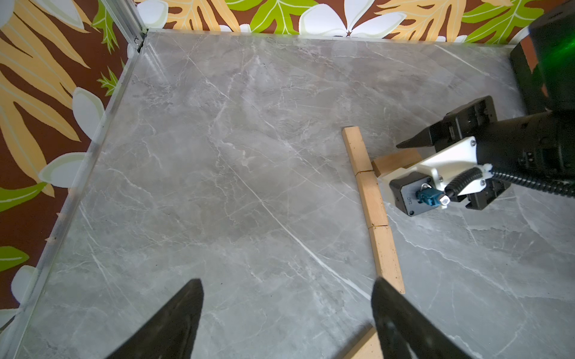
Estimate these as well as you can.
Which way is the plain light-wood plank near (388,269), left or right of the gripper jaws? Reply in plain English.
The lateral correction needed for the plain light-wood plank near (388,269) is to the right.
How far does the hand need to go straight ahead to be even with the plain light-wood plank near (388,269)? Reply in plain English.
Projected onto the approach axis, the distance from the fingertips to the plain light-wood plank near (388,269) comes to 0.11 m.
Suppose you drive the end effector forward by 0.42 m. Would you still come up short of the plain wooden block near (360,161)?
No.
left or right to line up w/ the plain wooden block near (360,161)? Reply in plain English.
From the hand's current position, the plain wooden block near (360,161) is to the right.
